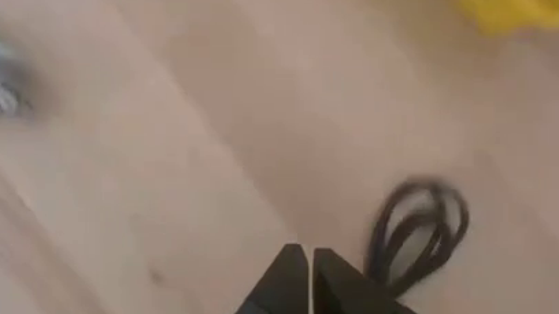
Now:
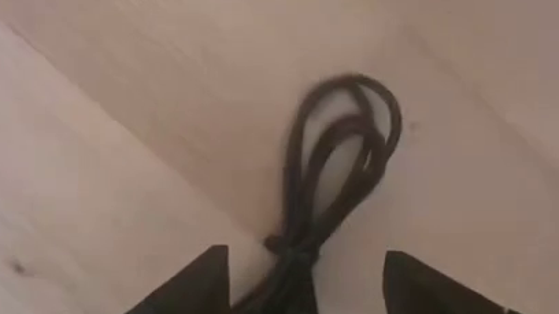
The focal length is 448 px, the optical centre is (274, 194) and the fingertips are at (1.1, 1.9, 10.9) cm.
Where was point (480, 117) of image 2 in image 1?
[531, 230]
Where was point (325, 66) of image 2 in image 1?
[415, 167]
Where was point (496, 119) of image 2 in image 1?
[545, 235]
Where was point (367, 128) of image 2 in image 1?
[440, 223]
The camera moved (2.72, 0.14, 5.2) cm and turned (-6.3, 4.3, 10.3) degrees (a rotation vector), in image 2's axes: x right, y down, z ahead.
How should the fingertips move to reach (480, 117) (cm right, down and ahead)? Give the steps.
Match in image 1: (531, 230)
Lens distortion: small
Without the rotation = (531, 230) rotated by (6.3, -4.3, -10.3) degrees = (487, 139)
Shift in y = 139 - 117 = 22 px
Pixels from centre = 139 - 194 = -55 px
Depth = (focal length * move down - pixels from centre * move ahead) / shift = (448 * 0.14 - (-55) * 5.2) / 22 = (62.72 - (-286)) / 22 = 348.72 / 22 = 15.9 cm
Right of the camera = (x - centre x) * depth / focal length = (480 - 274) * 15.9 / 448 = 7.3 cm
Down from the camera = (y - centre y) * depth / focal length = (117 - 194) * 15.9 / 448 = -2.7 cm
Offset = (right, down, depth) - fingertips = (7.3, -2.7, 15.9) - (1.1, 1.9, 10.9) = (6.2, -4.6, 5.0) cm
Between the fingers? no
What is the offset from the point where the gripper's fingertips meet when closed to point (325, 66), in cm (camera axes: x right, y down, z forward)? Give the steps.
Match in image 1: (415, 167)
Lens distortion: small
Without the rotation = (415, 167) rotated by (6.3, -4.3, -10.3) degrees = (369, 96)
Shift in x = 369 - 325 = 44 px
Pixels from centre = 369 - 274 = 95 px
Depth = (focal length * move right - pixels from centre * move ahead) / shift = (448 * 2.72 - 95 * 5.2) / 44 = (1218.56 - 494) / 44 = 724.56 / 44 = 16.5 cm
Right of the camera = (x - centre x) * depth / focal length = (325 - 274) * 16.5 / 448 = 1.9 cm
Down from the camera = (y - centre y) * depth / focal length = (66 - 194) * 16.5 / 448 = -4.7 cm
Offset = (right, down, depth) - fingertips = (1.9, -4.7, 16.5) - (1.1, 1.9, 10.9) = (0.8, -6.6, 5.6) cm
Between the fingers? no
